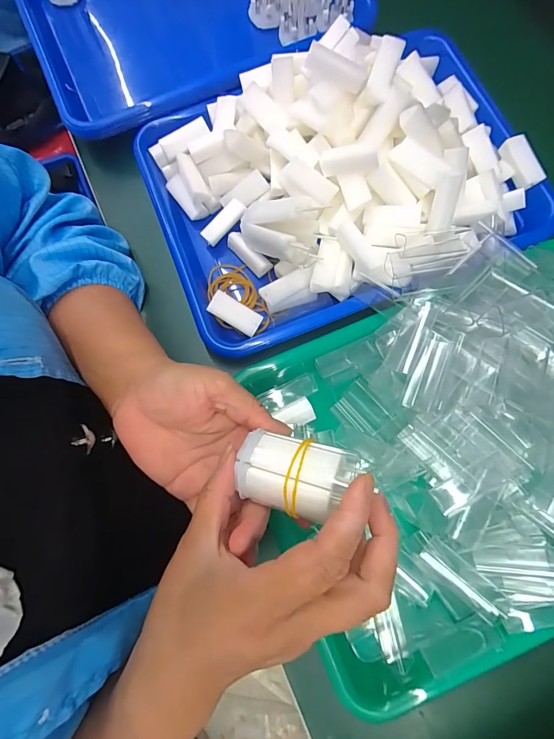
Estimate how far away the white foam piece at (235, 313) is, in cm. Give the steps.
Endpoints: (211, 299), (259, 329)
Physical size ≈ 4.8 cm
Size in pixels = √((259 - 211)² + (329 - 299)²) = 57 px
Focal length ≈ 370 px
Distance from the camera = focal length · physical size / size in pixels = 370 · 4.8 / 57 = 31.2 cm
